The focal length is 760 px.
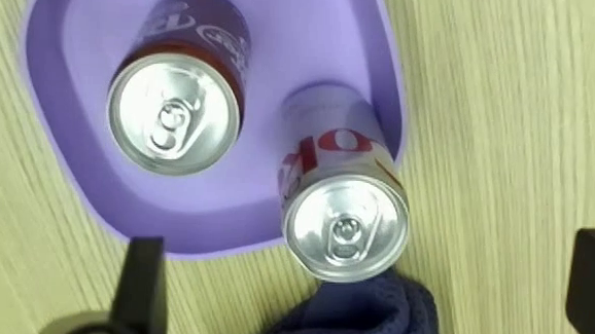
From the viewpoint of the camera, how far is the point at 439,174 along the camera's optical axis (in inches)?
17.08

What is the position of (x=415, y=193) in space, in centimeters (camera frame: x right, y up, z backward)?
(6.6, -1.5, -43.9)

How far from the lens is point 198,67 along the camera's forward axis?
0.957 ft

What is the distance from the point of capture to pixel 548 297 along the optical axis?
0.472 m

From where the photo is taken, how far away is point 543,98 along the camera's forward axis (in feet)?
1.362

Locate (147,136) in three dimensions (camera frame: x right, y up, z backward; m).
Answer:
(-0.061, 0.012, -0.301)

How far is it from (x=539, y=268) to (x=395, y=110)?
0.476 feet

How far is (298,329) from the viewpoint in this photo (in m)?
0.463

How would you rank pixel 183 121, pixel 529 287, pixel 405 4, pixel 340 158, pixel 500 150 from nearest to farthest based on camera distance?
pixel 183 121
pixel 340 158
pixel 405 4
pixel 500 150
pixel 529 287

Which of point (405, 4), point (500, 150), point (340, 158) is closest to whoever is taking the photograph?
point (340, 158)

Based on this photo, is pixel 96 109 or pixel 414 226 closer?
pixel 96 109

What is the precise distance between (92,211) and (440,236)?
20.1 centimetres

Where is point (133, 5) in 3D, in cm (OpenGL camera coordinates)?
(-8.5, 8.4, -38.7)

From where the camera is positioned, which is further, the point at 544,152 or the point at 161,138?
the point at 544,152

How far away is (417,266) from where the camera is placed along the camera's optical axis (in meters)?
0.459

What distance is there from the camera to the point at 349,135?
13.56 inches

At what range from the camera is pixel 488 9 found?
15.48 inches

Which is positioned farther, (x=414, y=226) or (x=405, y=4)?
(x=414, y=226)

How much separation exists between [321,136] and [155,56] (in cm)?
9.0

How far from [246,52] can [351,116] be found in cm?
5.9

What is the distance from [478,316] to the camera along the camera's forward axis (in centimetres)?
47.7

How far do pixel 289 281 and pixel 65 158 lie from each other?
0.157 m
